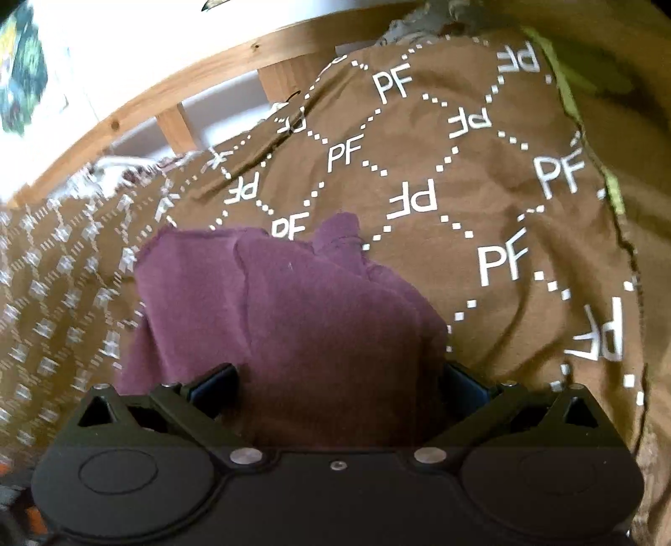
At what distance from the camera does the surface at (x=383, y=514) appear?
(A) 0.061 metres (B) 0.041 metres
(B)
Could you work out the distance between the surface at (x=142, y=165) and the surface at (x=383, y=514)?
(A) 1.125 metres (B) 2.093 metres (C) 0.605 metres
(C)
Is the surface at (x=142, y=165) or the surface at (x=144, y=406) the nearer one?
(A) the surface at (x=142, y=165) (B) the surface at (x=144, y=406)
(B)
